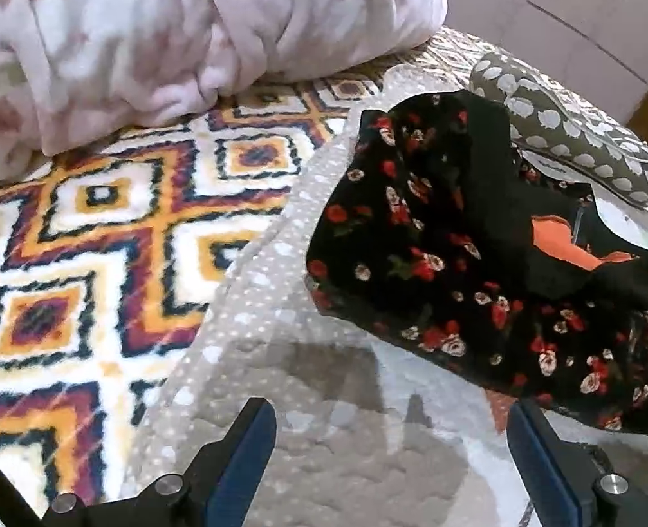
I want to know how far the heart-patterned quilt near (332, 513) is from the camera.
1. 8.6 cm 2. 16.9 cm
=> 2.
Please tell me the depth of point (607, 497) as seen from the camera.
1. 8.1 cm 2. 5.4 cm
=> 2.
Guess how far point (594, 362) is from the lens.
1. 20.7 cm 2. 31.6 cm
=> 1.
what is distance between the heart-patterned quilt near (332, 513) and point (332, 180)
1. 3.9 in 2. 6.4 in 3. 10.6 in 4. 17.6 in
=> 3.
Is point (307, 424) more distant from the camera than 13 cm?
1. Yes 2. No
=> 1.
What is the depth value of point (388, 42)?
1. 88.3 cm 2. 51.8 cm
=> 2.
